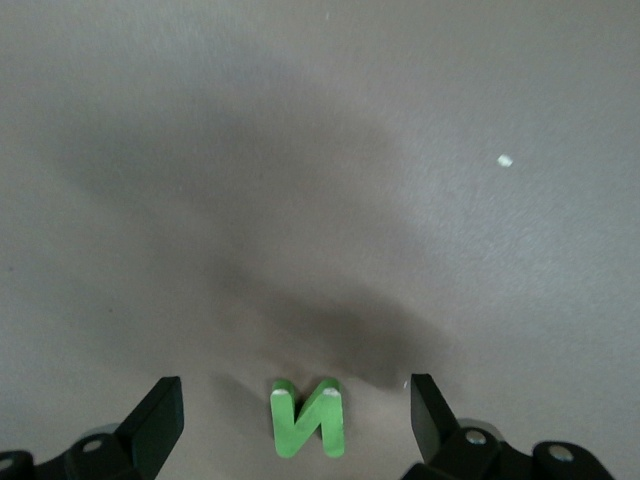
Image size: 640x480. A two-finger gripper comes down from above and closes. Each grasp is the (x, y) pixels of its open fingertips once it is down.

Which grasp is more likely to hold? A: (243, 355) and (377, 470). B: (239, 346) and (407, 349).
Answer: A

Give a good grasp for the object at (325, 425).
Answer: [[248, 417], [368, 418]]

